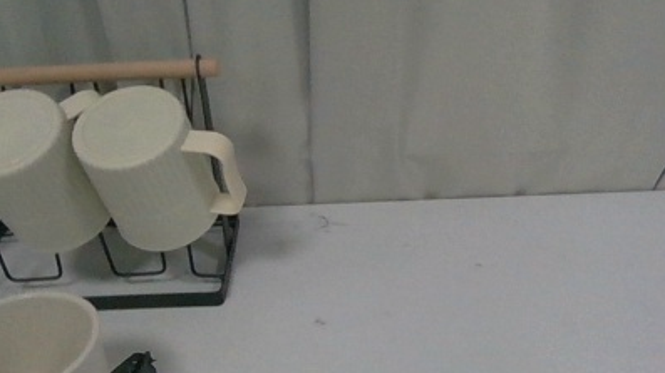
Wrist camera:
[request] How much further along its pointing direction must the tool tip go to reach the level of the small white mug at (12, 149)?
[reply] 30.7 cm
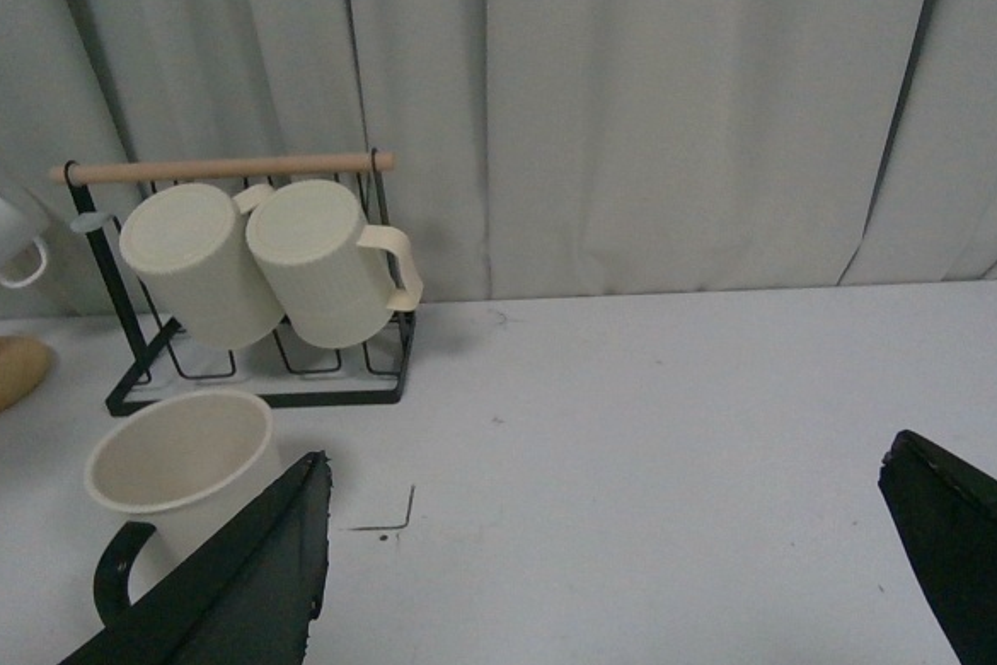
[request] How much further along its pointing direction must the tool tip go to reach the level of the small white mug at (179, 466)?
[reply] 22.4 cm
